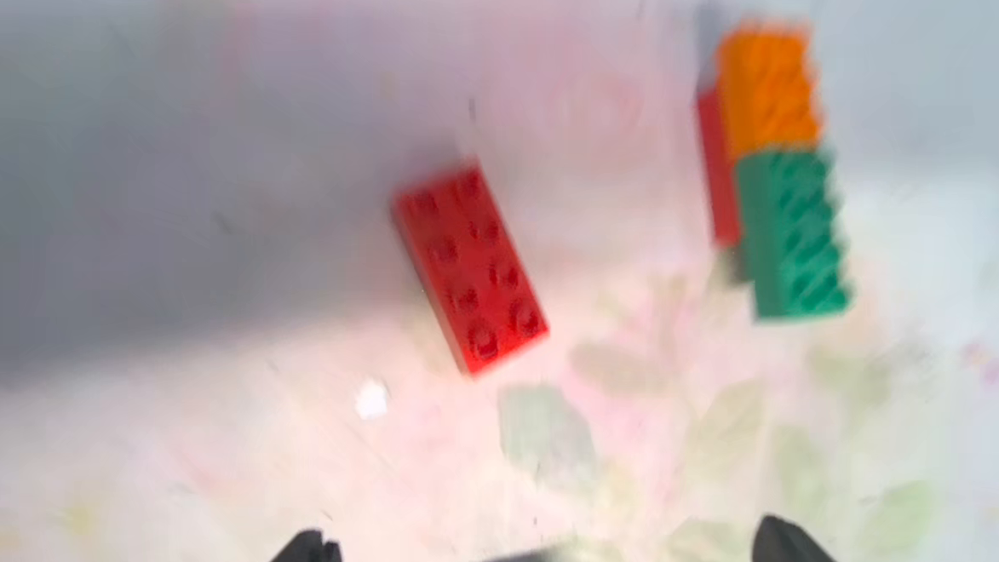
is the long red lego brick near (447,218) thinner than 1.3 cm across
nope
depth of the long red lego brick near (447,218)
Somewhere near 18.6 cm.
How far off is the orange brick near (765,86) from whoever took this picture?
The depth is 20.8 cm.
